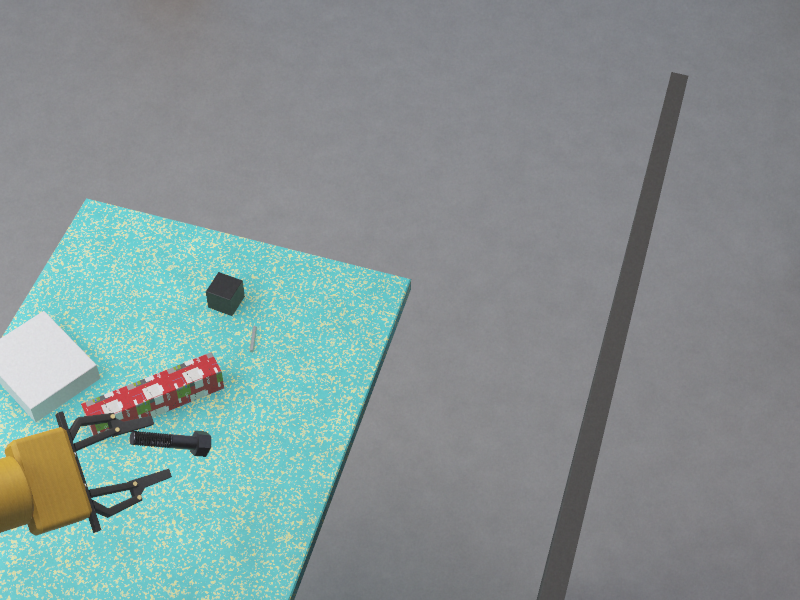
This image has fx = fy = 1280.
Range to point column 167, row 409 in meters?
Estimated at 1.75 meters.

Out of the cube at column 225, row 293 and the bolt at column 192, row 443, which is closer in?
I'd say the bolt.

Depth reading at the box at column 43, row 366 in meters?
Roughly 1.76 meters.

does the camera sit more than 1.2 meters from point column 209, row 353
yes

